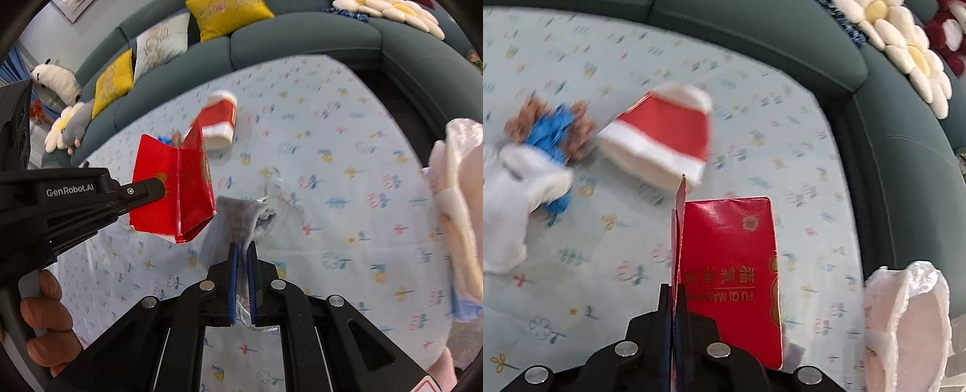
<question>Length of the straight line joining the spot at <878, 148> and the red-and-white paper cup at pixel <663, 136>?</question>
<answer>28.9 inches</answer>
<question>i need the depth for the red paper packet at pixel <732, 278></question>
<answer>5.4 inches</answer>
<question>Camera-to-white glove at pixel <493, 212> range?</question>
<answer>5.4 inches</answer>
